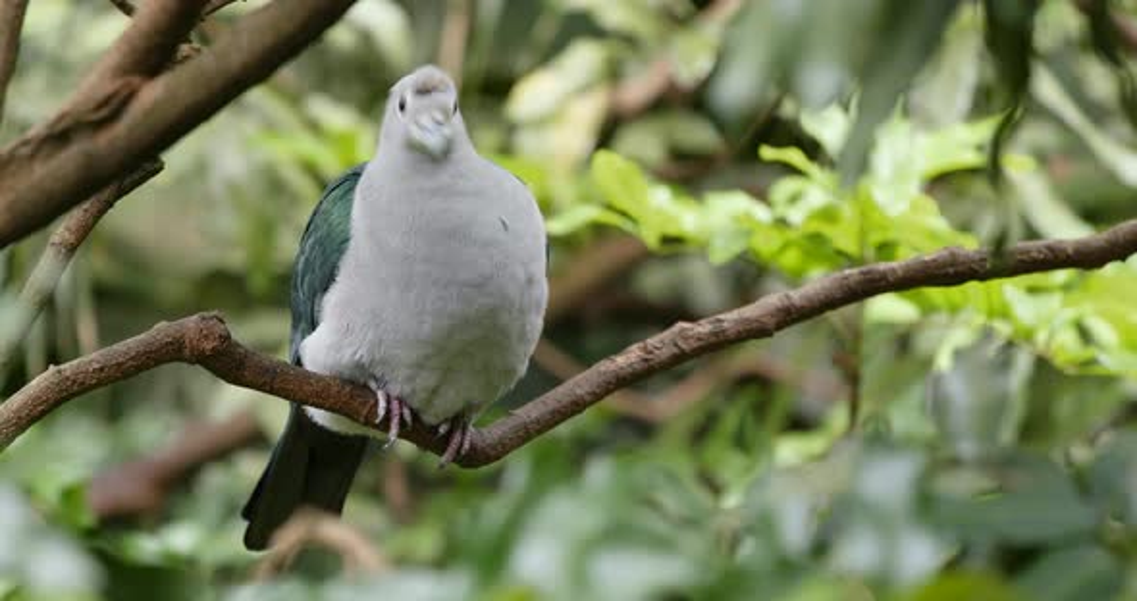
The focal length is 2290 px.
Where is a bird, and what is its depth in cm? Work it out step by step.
Location: (407, 297)
Endpoints: (264, 548), (457, 93)
Size in the image = √((457 − 264)² + (548 − 93)²) = 494 px
Real size ≈ 36.0 cm
Depth = focal length × real size ÷ size in the image = 2290 × 36.0 ÷ 494 = 166.9 cm
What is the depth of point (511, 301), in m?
1.655
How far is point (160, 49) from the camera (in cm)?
120.4
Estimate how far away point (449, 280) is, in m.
1.633
